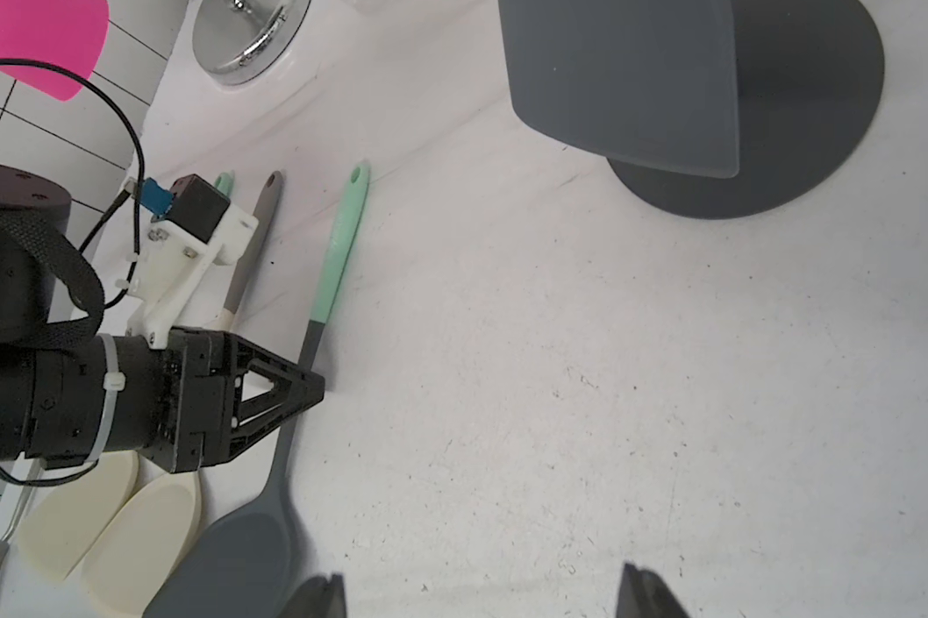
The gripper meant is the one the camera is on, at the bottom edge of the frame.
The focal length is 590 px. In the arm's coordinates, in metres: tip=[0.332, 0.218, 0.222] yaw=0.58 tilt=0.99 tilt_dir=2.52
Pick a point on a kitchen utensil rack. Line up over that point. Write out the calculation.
Kitchen utensil rack: pixel (813, 81)
Where the gripper would land: (701, 578)
Offset right in the picture ≈ 0.086 m
Offset up in the picture ≈ 0.210 m
Picture right, in the arm's axes = (cos(yaw), sin(yaw)) = (cos(0.58), sin(0.58)) = (0.836, 0.548)
Picture up, in the arm's axes = (-sin(yaw), cos(yaw)) = (-0.548, 0.836)
Move = offset right * picture right + offset up * picture up = 0.086 * (0.836, 0.548) + 0.210 * (-0.548, 0.836) = (-0.043, 0.223) m
Target = tip + move = (0.332, 0.218) + (-0.043, 0.223) = (0.289, 0.441) m
Length of the move = sqrt((-0.043)^2 + 0.223^2) = 0.227 m
Lined up to begin with (within 0.02 m)? 0.227 >= 0.02, so no
